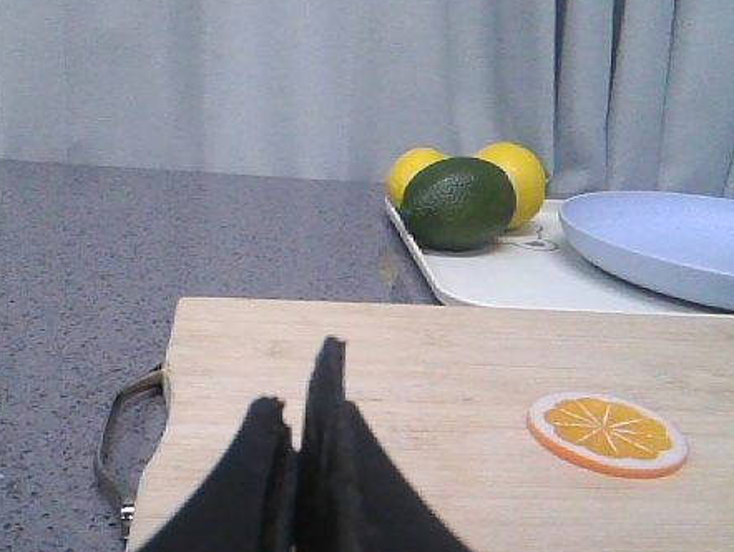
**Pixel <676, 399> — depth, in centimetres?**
36.0 cm

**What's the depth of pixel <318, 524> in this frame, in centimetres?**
10.1 cm

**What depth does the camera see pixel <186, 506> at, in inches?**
3.4 in

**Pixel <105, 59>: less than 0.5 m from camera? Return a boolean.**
False

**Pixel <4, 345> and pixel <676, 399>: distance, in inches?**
11.9 in

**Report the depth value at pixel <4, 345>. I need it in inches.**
14.8 in

